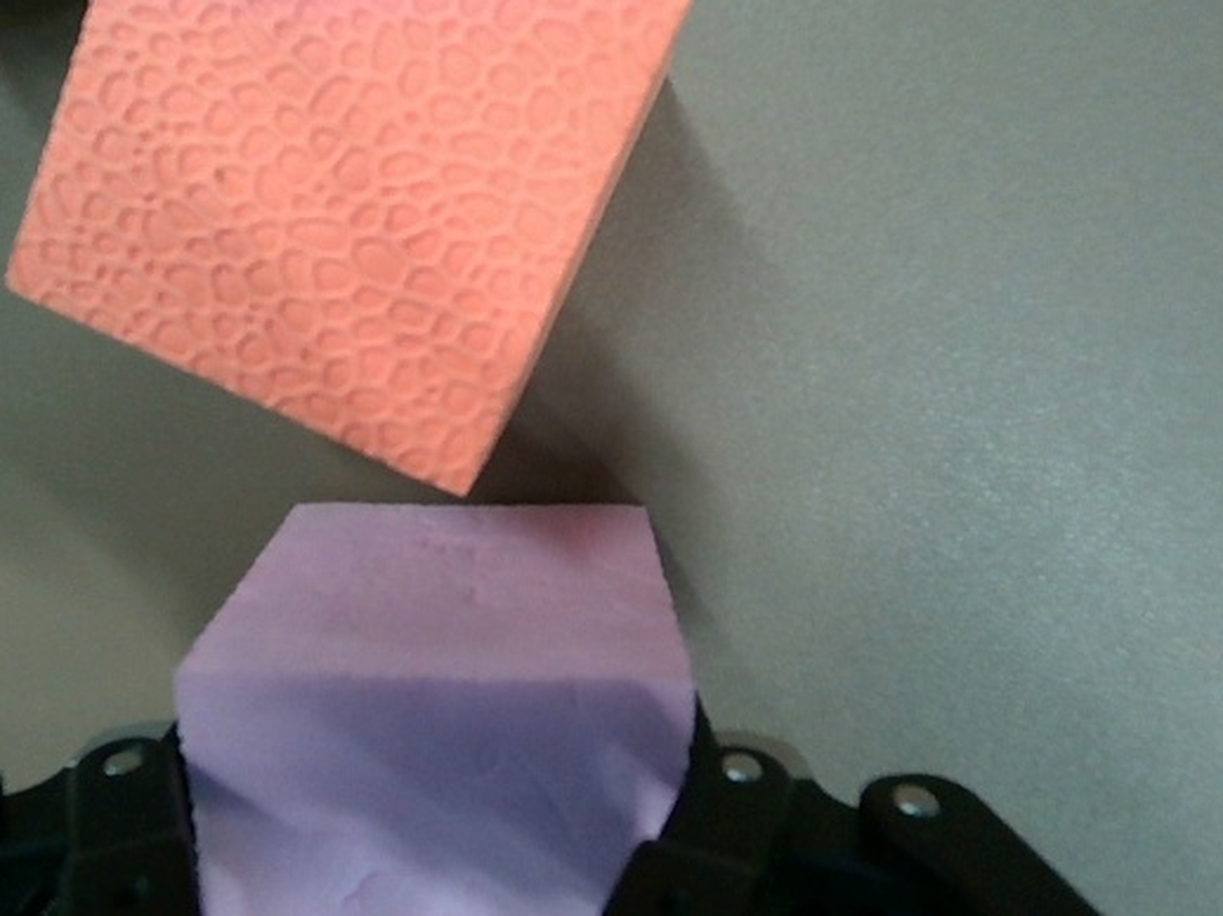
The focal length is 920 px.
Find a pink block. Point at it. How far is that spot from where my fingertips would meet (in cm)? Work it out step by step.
Where the fingertips would meet: pixel (460, 705), depth ≈ 16.4 cm
Pink block: pixel (360, 90), depth ≈ 9.5 cm
Ahead = object depth - fingertip depth = 9.5 - 16.4 = -6.9 cm
Right of the fingertips ≈ -0.6 cm
Down from the fingertips ≈ -9.0 cm
Distance = √(ahead² + right² + down²) = √((-6.9)² + (-0.6)² + (-9.0)²) = 11.4 cm
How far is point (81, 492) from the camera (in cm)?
17.6
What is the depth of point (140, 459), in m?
0.173
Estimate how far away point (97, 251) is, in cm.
10.1
